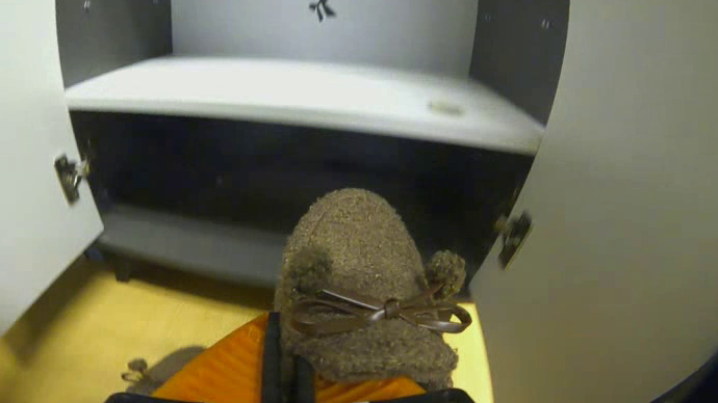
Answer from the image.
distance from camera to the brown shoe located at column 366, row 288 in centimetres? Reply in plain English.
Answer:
In camera coordinates, the brown shoe located at column 366, row 288 has a depth of 13.2 cm.
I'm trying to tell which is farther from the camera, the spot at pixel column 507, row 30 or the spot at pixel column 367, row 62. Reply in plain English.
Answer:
Comparing the spot at pixel column 507, row 30 with the spot at pixel column 367, row 62, the object at greater depth is the spot at pixel column 367, row 62.
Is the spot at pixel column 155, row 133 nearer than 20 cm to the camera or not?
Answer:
no
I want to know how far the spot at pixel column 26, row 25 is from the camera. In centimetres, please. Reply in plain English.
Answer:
Along the camera's viewing axis, the spot at pixel column 26, row 25 is 13.8 cm out.
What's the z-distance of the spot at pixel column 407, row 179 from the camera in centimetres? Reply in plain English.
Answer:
In camera coordinates, the spot at pixel column 407, row 179 has a depth of 56.5 cm.
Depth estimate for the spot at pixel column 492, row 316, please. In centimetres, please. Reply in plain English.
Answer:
From the look of it, the spot at pixel column 492, row 316 is 28.5 cm from the camera.
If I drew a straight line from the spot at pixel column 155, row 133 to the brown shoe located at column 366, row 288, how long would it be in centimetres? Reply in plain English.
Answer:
The direct distance between the spot at pixel column 155, row 133 and the brown shoe located at column 366, row 288 works out to 48.6 cm.
